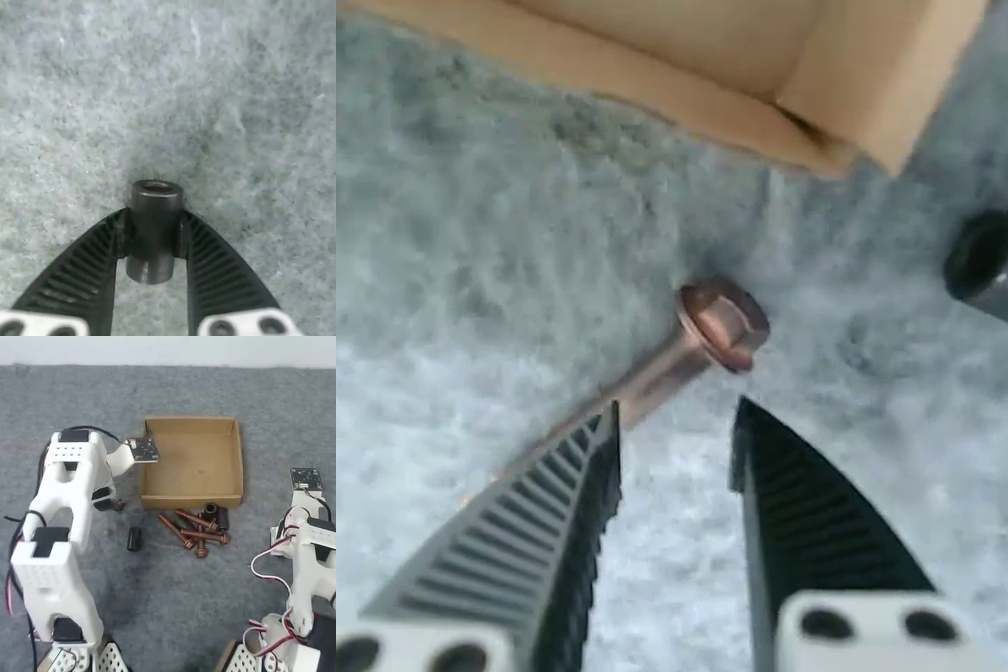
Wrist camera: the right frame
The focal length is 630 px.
Operator: depth from camera for the copper bolt at (701, 343)
Robot: 12.5 cm
Operator: depth from camera for the spot at (984, 78)
Robot: 11.5 cm
Operator: depth from camera for the spot at (443, 209)
Robot: 12.4 cm
